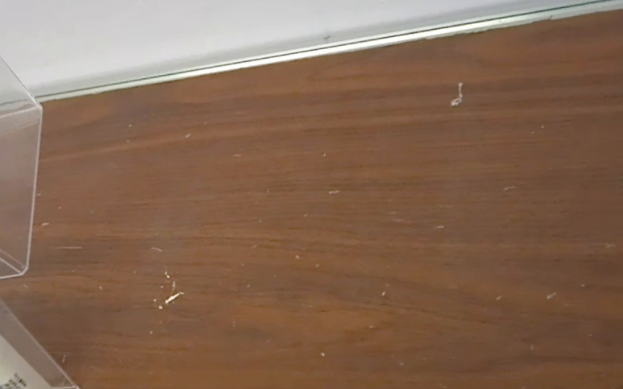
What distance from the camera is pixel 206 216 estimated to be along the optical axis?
33.1 cm

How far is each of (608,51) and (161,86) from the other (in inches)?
11.12

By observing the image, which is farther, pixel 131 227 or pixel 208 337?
pixel 131 227

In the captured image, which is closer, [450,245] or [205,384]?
[205,384]

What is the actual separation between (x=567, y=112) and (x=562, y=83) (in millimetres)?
24

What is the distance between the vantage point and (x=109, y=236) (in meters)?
0.331

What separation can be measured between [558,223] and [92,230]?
0.837 ft

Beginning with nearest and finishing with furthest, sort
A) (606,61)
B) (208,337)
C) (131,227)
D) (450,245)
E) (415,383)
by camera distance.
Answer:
(415,383) < (208,337) < (450,245) < (131,227) < (606,61)

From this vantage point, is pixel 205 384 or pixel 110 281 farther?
pixel 110 281

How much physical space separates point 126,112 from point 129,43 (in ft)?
0.219

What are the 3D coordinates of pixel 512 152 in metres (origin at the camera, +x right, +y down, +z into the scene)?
(0.100, -0.016, 0.337)

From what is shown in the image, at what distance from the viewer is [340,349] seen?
0.261 meters

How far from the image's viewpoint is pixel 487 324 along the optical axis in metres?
0.265

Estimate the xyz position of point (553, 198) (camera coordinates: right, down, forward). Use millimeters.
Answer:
(111, 6, 311)

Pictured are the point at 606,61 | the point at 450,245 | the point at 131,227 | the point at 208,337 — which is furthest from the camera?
the point at 606,61

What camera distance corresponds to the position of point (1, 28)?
0.448 m

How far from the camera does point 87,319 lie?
0.285 meters

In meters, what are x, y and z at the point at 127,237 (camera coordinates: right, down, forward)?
(-0.114, 0.024, 0.327)

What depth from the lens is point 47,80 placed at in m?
0.478

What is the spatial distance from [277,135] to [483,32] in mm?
143

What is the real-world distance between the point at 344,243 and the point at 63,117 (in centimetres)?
26.9

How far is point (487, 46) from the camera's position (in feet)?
1.324

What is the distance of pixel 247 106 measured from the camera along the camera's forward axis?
15.75 inches
